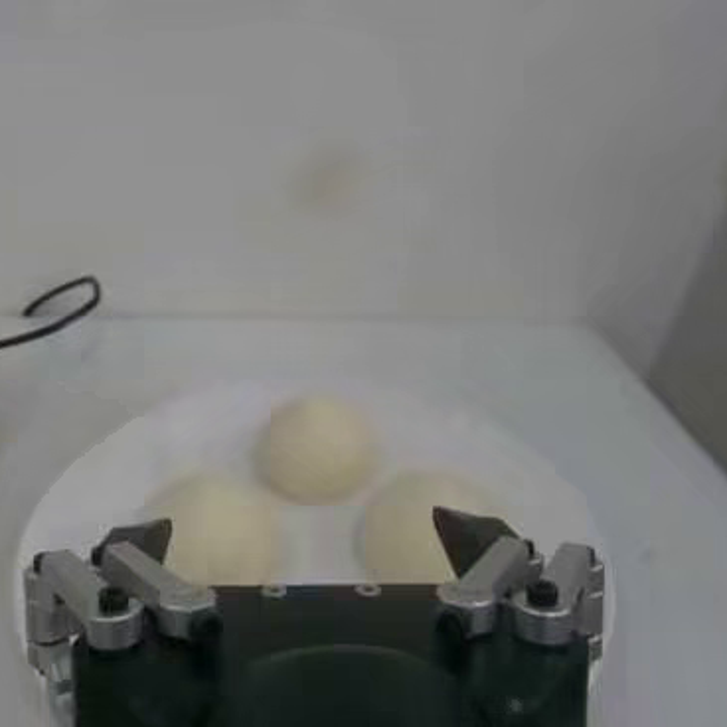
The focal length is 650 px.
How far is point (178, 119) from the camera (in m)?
0.591
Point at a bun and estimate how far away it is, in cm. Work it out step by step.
Position in the image: (317, 445)
Edge pixels: (265, 424), (371, 477)
Apparent size = √((371 - 265)² + (477 - 424)²) = 119 px
Actual size ≈ 8.3 cm
Distance = focal length × actual size / apparent size = 650 × 8.3 / 119 = 45.3 cm
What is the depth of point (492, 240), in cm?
63.0
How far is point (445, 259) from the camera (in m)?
0.641
